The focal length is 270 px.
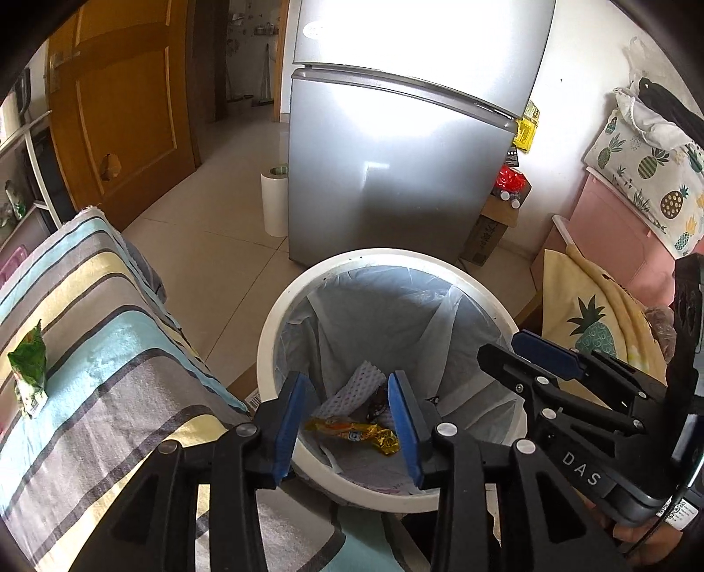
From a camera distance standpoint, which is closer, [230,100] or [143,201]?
[143,201]

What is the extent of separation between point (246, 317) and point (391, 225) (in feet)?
1.565

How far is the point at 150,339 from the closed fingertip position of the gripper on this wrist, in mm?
138

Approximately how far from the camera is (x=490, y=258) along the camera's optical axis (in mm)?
1073

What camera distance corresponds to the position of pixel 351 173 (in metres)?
0.560

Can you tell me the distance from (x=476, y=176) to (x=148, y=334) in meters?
0.600

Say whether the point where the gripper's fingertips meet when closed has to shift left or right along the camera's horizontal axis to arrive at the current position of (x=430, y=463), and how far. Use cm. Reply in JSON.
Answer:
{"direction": "right", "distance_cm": 2.3}

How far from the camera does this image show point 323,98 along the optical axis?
0.434 m

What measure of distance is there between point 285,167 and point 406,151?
52.9 centimetres

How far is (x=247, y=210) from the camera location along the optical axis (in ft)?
3.489

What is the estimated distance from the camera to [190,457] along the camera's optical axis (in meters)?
0.064

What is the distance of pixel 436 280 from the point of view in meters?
0.284

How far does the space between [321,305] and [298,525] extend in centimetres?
19.9

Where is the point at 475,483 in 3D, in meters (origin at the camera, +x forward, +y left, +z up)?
(0.051, -0.031, -0.043)

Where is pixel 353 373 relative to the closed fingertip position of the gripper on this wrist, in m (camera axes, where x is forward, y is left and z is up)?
(0.219, -0.006, -0.052)

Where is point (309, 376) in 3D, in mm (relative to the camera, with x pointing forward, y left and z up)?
(324, 49, -85)

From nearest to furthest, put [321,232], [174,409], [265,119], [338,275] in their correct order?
1. [174,409]
2. [338,275]
3. [321,232]
4. [265,119]

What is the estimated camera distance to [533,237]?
1.032 metres

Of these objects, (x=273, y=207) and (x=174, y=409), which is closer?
(x=174, y=409)

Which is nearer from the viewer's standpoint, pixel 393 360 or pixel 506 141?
pixel 393 360

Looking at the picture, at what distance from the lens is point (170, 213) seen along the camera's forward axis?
1.006 metres

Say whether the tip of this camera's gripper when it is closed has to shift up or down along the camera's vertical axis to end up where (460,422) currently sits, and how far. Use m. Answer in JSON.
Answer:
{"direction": "down", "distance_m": 0.099}

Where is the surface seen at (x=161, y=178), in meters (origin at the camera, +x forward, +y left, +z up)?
(1.032, 0.968, 0.670)

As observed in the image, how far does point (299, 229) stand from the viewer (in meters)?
0.745

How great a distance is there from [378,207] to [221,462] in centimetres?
62.9

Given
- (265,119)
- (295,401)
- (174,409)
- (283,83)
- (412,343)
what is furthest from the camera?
(265,119)

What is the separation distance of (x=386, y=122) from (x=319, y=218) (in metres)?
0.316
